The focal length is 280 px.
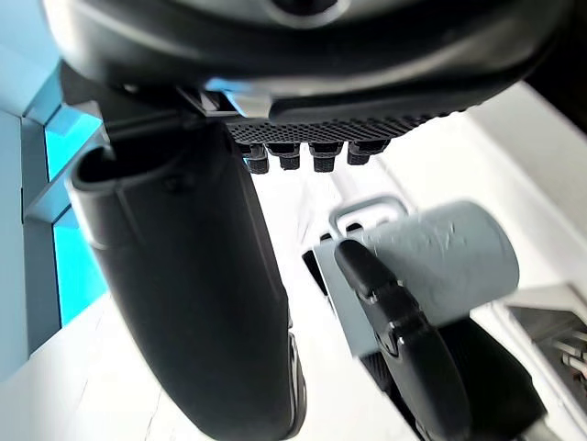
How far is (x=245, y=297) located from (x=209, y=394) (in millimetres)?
27

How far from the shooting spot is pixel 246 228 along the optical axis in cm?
6.0

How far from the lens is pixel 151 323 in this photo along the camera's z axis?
0.187 ft

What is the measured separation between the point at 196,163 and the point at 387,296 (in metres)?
0.108

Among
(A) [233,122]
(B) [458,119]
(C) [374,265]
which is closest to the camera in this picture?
(A) [233,122]

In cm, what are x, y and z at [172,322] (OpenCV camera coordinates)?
(-2.6, 2.0, 5.7)

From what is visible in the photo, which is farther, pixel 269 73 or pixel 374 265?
pixel 374 265

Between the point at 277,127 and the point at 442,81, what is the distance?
0.126 ft

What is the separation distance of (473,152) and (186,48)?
0.307 meters

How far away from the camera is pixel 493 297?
5.56 inches

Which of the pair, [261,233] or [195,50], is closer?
[195,50]

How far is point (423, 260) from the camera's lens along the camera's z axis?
5.90 inches

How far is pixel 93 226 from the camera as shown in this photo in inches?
1.94

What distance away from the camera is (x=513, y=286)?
5.58 inches

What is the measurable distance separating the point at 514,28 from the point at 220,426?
103 millimetres

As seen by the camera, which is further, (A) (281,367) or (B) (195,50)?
(A) (281,367)

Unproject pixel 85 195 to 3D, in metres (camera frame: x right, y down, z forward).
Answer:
(-0.036, -0.005, 0.047)

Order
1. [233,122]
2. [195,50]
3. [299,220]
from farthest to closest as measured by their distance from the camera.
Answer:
[299,220] → [233,122] → [195,50]

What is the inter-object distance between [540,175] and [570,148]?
0.098 feet

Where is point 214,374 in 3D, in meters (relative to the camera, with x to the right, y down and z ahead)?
(-0.020, 0.035, 0.065)

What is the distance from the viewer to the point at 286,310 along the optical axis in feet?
0.263

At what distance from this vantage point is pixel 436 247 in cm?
15.3

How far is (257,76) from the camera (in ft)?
0.149
